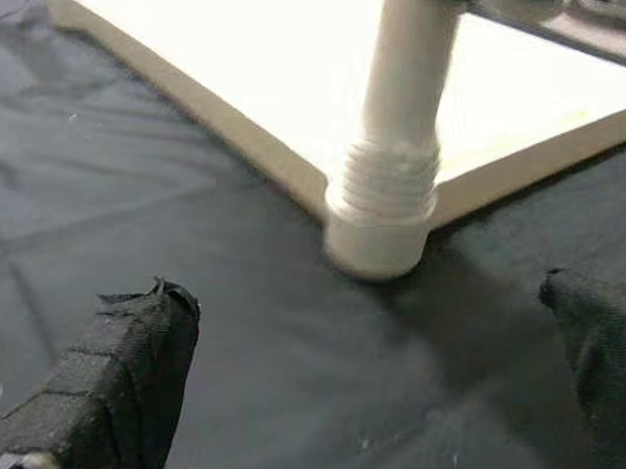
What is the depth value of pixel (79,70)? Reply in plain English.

Roughly 446 millimetres.

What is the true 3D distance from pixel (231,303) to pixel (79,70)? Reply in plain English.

Just about 297 millimetres.

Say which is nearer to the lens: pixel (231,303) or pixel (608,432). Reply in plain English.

Looks like pixel (608,432).

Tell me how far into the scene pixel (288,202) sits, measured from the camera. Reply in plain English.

About 309 millimetres.

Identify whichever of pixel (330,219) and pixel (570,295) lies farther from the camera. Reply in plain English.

It would be pixel (330,219).

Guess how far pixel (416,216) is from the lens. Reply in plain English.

Estimated at 245 millimetres.

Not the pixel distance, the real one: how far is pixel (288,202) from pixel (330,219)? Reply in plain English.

The distance is about 58 millimetres.

